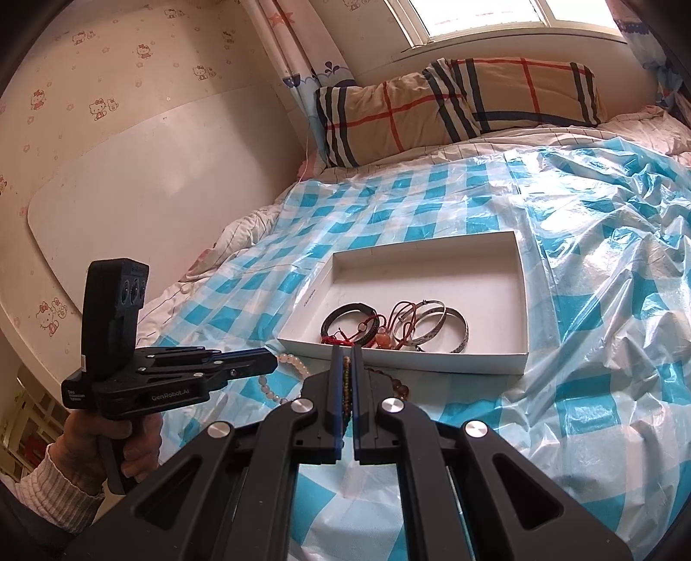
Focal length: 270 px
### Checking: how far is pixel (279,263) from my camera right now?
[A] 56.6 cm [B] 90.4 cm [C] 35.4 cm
A

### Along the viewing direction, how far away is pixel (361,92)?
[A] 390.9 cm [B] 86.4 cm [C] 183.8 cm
B

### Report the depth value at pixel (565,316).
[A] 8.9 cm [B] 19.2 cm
B

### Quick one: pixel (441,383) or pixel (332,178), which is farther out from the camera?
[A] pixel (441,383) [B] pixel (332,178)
B

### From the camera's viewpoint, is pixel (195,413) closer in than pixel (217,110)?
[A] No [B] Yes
B

